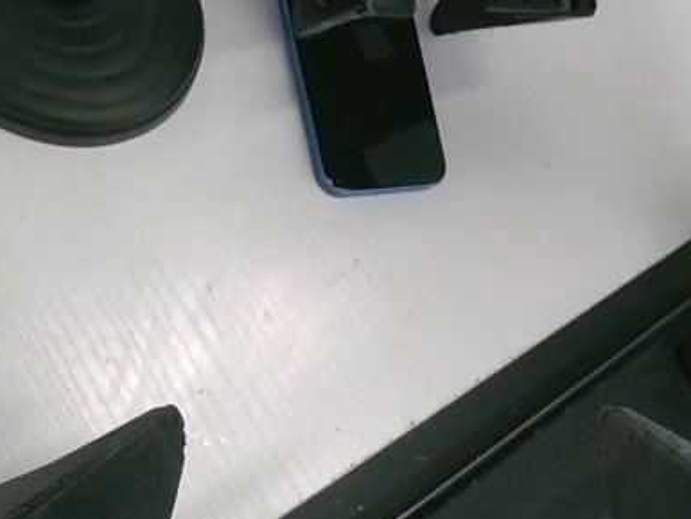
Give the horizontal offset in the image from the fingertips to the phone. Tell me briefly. From here, 17 mm to the left.
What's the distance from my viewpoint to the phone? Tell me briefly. Estimated at 343 mm.
